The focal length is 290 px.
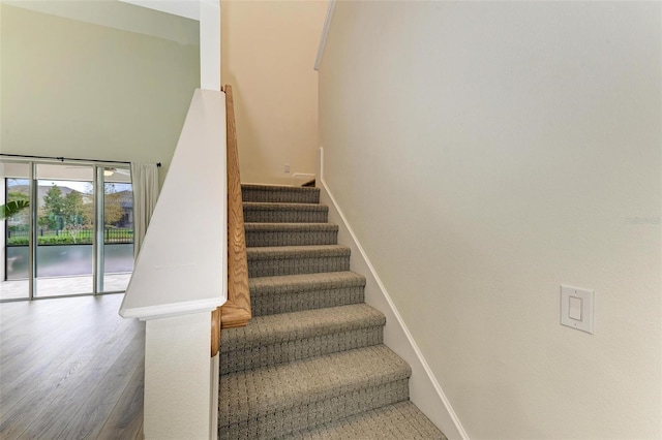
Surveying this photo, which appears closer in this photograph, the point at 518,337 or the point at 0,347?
the point at 518,337

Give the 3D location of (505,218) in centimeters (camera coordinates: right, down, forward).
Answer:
(59, -1, 97)

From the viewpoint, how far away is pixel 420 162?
1.38 metres

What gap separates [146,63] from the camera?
4.73 m

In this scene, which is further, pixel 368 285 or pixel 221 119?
pixel 368 285

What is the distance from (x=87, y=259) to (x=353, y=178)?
502 cm

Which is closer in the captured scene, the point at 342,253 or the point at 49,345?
the point at 342,253

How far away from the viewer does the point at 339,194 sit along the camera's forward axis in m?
2.30

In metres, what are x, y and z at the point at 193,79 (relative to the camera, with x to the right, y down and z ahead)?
(-2.35, -2.42, 4.93)

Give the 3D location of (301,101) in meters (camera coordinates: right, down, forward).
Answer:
(-0.40, -1.61, 3.89)

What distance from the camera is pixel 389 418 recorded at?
1.29m

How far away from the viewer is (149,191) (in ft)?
15.6

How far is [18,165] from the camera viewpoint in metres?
4.31

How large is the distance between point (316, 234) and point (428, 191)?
1089 mm

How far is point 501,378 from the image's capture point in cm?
99

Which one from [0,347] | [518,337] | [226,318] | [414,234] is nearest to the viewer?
[226,318]

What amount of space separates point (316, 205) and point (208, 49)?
133 centimetres

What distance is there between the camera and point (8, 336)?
9.73ft

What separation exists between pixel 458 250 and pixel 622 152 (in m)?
0.58

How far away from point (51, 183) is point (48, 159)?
0.38 metres

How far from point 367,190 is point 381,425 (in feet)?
4.09

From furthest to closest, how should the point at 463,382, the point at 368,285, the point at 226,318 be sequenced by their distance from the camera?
the point at 368,285 > the point at 463,382 > the point at 226,318

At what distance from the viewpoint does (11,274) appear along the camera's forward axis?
4410 mm
